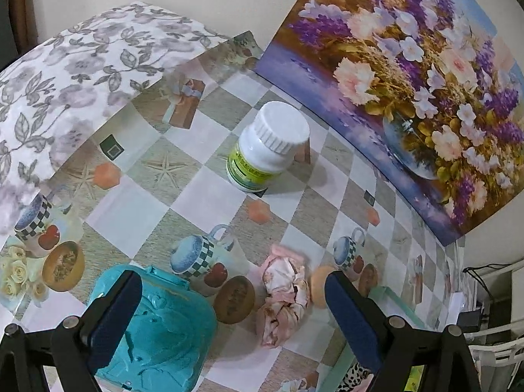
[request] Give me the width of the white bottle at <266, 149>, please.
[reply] The white bottle at <266, 149>: about 0.056 m.
